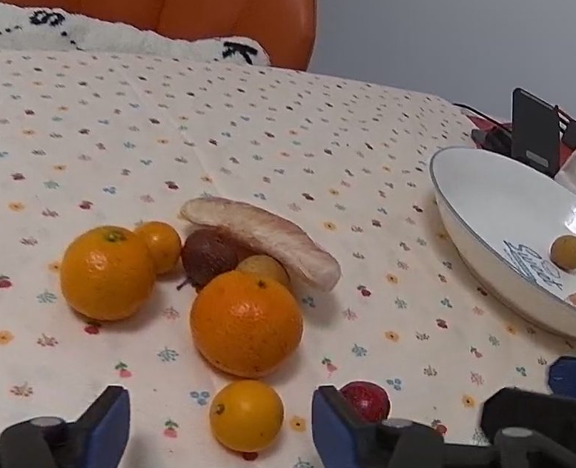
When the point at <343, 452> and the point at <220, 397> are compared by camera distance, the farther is the point at <220, 397>.
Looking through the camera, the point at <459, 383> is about 248 mm away.
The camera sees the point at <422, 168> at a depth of 453 mm.
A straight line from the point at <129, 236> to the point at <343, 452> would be 131 mm long.
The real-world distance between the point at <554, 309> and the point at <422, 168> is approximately 204 mm.
